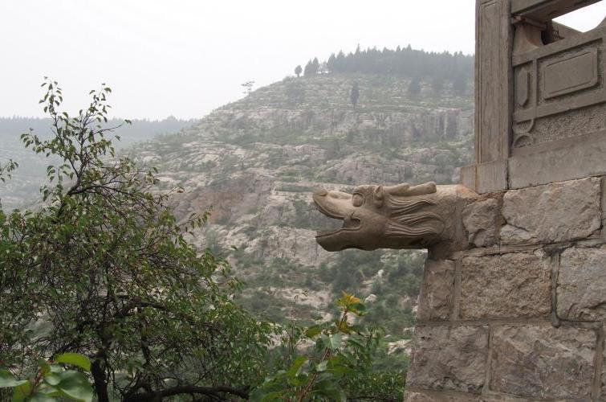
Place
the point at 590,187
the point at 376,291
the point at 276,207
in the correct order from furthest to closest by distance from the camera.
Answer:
the point at 276,207
the point at 376,291
the point at 590,187

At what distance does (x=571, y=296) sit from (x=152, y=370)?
5471 mm

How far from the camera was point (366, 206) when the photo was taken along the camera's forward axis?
131 inches

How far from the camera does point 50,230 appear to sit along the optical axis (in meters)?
6.43

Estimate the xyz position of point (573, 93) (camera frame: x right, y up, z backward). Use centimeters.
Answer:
(112, 44, -282)

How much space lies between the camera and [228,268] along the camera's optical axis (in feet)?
27.3

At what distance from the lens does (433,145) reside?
7750 cm

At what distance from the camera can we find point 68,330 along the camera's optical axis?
6.69 m

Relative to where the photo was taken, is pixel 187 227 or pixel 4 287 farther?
pixel 187 227

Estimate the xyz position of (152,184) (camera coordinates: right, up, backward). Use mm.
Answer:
(-1851, 203, -8422)

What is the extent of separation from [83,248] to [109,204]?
4.20 feet

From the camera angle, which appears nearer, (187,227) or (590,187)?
(590,187)

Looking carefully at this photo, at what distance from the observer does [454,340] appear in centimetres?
311

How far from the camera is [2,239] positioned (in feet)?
20.8

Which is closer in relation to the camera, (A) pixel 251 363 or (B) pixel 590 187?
(B) pixel 590 187

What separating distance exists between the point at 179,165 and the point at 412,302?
3959 centimetres

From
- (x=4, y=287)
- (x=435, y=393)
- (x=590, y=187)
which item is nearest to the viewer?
(x=590, y=187)

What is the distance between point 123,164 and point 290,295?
1438 inches

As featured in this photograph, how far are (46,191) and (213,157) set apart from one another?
68871 millimetres

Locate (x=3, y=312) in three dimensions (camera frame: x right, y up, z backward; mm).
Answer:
(-2714, -1008, -6191)

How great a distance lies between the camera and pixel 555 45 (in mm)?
2912

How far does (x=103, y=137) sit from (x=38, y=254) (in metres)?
2.15

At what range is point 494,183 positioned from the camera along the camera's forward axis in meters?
3.08
